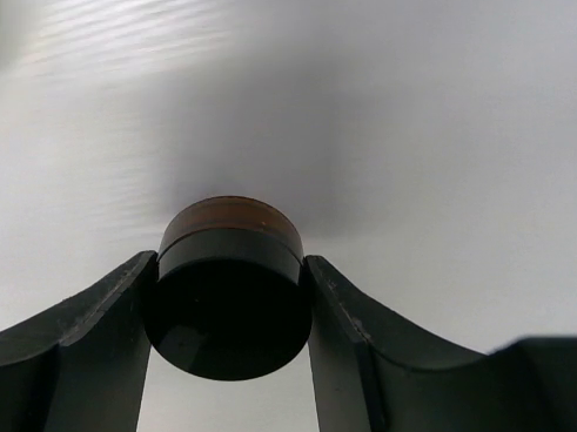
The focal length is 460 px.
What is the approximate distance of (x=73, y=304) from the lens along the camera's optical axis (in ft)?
0.310

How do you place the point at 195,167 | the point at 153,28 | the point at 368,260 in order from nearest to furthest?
the point at 153,28 < the point at 195,167 < the point at 368,260

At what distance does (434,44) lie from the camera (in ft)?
0.483

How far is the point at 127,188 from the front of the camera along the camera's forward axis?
16.1 cm

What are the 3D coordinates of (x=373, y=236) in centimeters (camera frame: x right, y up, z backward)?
(3.2, -0.8, -17.7)

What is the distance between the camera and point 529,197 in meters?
0.174

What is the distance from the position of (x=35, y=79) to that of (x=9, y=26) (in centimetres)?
1.7

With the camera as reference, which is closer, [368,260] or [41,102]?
[41,102]

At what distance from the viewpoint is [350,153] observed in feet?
0.529

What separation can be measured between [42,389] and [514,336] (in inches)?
7.63

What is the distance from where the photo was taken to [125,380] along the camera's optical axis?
106mm

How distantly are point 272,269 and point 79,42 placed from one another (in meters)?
0.094

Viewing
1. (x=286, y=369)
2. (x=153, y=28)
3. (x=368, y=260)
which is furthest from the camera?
(x=286, y=369)

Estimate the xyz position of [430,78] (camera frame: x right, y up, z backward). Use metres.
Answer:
(0.046, 0.045, -0.152)

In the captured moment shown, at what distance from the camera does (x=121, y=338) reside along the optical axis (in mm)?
102

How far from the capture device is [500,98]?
0.514 feet

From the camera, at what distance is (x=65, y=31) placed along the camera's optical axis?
13.6cm

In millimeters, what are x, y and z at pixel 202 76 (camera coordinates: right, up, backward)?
(-28, 45, -146)

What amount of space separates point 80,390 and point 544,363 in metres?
0.072

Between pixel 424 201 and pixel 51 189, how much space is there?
136 millimetres

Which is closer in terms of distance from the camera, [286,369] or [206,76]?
[206,76]

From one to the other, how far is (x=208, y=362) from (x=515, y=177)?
0.408ft

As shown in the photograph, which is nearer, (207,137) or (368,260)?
(207,137)
